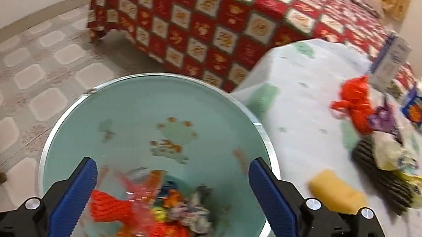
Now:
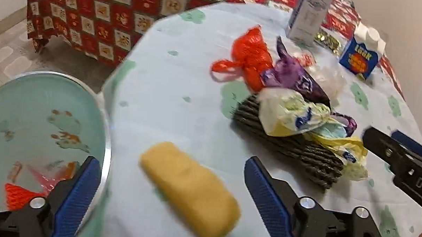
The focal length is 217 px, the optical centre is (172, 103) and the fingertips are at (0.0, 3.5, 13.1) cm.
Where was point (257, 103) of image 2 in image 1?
[372, 142]
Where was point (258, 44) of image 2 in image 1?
[365, 91]
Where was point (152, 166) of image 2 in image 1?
[324, 189]
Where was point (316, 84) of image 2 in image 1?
[399, 131]
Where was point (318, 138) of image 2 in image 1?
[401, 174]
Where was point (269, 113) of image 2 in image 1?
[382, 152]
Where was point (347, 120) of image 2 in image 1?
[414, 163]
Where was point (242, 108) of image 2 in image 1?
[361, 145]
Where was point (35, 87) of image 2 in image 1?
[162, 90]
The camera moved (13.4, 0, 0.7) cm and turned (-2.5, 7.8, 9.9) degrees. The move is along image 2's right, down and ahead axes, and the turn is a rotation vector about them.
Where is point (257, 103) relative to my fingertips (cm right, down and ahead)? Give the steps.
Same point in image 1: (372, 142)
Lens distortion: too large to triangulate
Estimated depth ≈ 19.3 cm
Right of the camera ≈ 8.0 cm
Down from the camera ≈ 0.0 cm
From the fingertips = (right, down, depth) − fingertips = (8.0, 0.0, 19.3) − (0.0, 3.5, 13.1) = (8.0, -3.5, 6.2) cm
Between the fingers? no
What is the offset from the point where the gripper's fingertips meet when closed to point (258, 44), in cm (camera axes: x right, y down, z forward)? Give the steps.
Same point in image 1: (365, 91)
Lens distortion: too large to triangulate
Estimated depth ≈ 24.8 cm
Right of the camera ≈ 10.7 cm
Down from the camera ≈ -7.3 cm
From the fingertips = (right, down, depth) − fingertips = (10.7, -7.3, 24.8) − (0.0, 3.5, 13.1) = (10.7, -10.8, 11.7) cm
Between the fingers? no
